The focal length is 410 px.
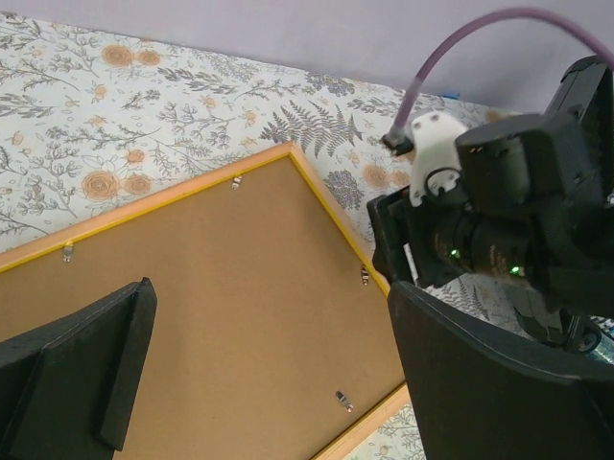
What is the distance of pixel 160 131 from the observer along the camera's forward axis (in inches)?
19.90

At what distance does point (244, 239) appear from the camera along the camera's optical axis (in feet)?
1.561

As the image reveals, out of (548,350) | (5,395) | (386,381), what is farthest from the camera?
(386,381)

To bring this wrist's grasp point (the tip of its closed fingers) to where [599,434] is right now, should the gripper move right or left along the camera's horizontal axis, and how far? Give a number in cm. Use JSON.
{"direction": "right", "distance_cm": 5.2}

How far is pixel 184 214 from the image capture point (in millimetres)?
467

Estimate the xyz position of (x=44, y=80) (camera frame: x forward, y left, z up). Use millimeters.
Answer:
(483, 323, 185)

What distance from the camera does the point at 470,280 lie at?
56.4cm

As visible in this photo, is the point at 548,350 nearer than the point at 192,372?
Yes

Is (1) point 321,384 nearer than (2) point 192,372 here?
No

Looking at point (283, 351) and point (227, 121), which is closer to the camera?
point (283, 351)

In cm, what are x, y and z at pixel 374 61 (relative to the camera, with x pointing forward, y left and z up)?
(64.2, -10.3, 25.8)

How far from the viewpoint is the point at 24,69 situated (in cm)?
48.1

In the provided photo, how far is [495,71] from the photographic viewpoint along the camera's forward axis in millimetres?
686

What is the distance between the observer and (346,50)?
61.6cm

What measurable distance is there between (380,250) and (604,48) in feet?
1.727

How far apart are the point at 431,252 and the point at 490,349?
0.292m

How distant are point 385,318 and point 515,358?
16.85 inches

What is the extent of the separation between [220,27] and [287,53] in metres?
0.105

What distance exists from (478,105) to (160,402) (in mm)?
680

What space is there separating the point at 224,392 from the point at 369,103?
0.470m

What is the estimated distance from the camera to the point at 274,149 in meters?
0.545

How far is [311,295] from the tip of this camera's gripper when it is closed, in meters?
0.329

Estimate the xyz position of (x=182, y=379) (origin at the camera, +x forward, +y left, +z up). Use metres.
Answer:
(0.390, 0.121, -0.145)

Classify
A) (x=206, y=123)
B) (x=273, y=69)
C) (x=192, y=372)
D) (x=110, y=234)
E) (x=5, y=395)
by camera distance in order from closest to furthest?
(x=5, y=395)
(x=192, y=372)
(x=110, y=234)
(x=206, y=123)
(x=273, y=69)

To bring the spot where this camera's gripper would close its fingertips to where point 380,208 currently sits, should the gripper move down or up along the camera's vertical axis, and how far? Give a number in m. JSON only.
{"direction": "up", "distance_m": 0.039}

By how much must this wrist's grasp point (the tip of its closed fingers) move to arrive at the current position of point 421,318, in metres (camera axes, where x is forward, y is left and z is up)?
(-0.029, -0.045, -0.005)

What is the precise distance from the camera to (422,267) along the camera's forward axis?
1.233ft
